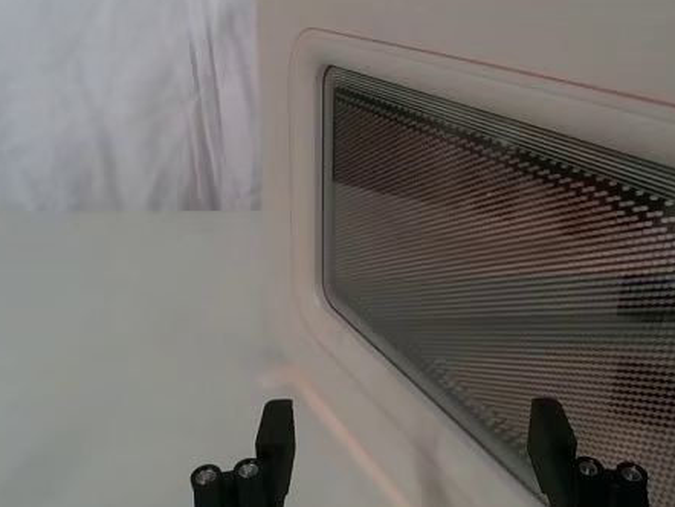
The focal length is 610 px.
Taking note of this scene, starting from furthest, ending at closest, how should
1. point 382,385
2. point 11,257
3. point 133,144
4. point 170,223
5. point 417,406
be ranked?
1. point 133,144
2. point 170,223
3. point 11,257
4. point 382,385
5. point 417,406

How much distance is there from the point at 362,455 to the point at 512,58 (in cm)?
22.5

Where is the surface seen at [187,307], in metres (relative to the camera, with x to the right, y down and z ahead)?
(-0.113, 0.040, 0.469)

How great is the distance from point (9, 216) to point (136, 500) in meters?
0.426

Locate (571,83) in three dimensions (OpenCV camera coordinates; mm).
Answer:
(68, -49, 167)

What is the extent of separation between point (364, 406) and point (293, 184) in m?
0.119

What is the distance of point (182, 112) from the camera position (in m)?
0.661

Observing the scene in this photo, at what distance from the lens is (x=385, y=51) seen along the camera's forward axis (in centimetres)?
22.6

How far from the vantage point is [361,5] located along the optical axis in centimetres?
23.3

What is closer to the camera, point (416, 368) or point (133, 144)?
point (416, 368)

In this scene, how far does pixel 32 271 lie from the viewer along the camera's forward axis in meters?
0.521

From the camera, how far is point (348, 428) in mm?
333

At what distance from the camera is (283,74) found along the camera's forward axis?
298 millimetres

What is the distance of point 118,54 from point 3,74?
12.0cm

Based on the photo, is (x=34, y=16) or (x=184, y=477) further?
(x=34, y=16)

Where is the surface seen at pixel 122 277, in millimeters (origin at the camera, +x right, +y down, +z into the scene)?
(-176, 19, 512)

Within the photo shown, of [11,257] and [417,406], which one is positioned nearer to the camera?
[417,406]

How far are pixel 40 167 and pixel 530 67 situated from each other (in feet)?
2.079

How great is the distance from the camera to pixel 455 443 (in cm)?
24.8

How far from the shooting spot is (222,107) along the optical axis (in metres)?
0.661

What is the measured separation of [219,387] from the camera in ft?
1.269

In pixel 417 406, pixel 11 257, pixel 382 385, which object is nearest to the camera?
pixel 417 406

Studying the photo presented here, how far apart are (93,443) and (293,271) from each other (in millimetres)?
144
